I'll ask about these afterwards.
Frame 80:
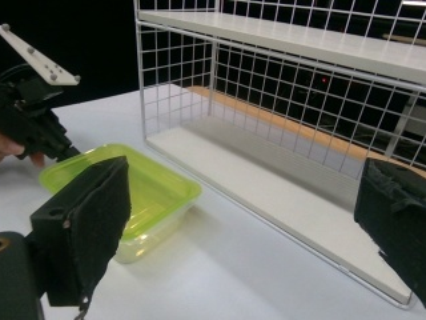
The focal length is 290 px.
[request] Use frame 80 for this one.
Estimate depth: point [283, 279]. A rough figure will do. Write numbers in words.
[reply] Twenty-eight centimetres
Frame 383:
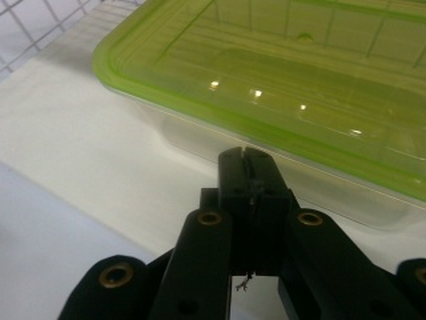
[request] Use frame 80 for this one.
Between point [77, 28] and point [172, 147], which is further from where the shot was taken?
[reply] Point [77, 28]
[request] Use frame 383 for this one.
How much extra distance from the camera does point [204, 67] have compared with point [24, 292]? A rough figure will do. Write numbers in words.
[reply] Five centimetres
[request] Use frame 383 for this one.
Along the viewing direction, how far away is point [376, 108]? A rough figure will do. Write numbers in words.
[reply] Fifteen centimetres
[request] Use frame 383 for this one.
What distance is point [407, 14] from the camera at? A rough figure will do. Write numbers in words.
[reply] Fifteen centimetres
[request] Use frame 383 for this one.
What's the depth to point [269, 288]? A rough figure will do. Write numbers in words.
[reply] Eleven centimetres
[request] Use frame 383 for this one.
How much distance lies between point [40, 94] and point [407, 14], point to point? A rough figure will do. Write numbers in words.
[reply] Twenty-two centimetres
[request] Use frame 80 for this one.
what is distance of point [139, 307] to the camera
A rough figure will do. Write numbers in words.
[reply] Twenty-four centimetres
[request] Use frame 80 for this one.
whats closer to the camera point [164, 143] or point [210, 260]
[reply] Point [210, 260]
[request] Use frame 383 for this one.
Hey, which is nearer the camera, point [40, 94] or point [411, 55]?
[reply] Point [411, 55]
